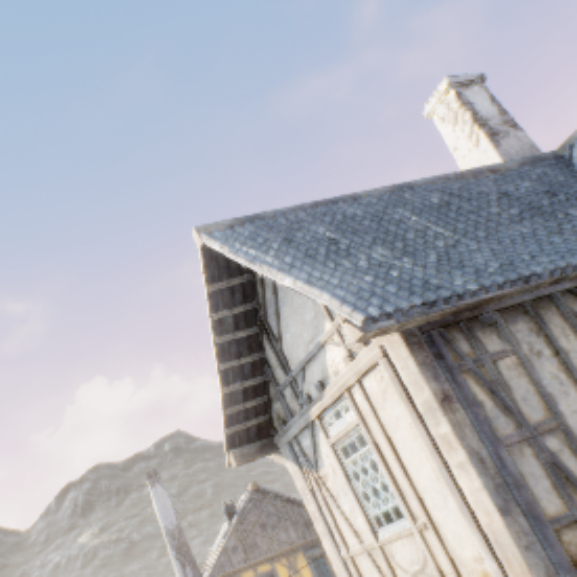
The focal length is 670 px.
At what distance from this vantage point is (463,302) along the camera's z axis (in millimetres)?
7735

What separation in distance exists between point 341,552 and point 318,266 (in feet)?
14.2

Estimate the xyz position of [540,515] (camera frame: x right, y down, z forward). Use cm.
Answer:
(243, 231, 706)

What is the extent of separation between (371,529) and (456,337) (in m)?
2.95

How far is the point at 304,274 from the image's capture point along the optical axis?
834 cm

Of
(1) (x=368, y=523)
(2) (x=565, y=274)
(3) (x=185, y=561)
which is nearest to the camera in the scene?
(2) (x=565, y=274)

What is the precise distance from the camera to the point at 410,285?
7.79m

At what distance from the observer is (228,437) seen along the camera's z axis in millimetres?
10811

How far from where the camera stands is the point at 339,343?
8.96m

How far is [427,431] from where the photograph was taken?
7.63 meters

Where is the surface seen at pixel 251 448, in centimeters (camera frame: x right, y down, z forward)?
(-66, 270, 1097)

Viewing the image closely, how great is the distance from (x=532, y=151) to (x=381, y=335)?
789cm

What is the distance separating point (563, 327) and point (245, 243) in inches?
161

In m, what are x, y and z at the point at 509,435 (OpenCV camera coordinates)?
(2.23, 1.60, 7.45)

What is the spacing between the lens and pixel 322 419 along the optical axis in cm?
954

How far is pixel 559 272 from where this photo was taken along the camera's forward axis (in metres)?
8.29

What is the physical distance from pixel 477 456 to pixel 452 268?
2213 millimetres

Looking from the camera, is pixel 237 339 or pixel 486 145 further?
pixel 486 145

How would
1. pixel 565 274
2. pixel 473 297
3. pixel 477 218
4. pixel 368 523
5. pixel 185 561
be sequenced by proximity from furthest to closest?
pixel 185 561 > pixel 477 218 > pixel 368 523 > pixel 565 274 > pixel 473 297

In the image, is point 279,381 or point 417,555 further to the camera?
point 279,381

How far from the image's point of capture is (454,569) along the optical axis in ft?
25.2

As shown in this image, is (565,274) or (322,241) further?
(322,241)

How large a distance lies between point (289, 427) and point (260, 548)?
19339 millimetres
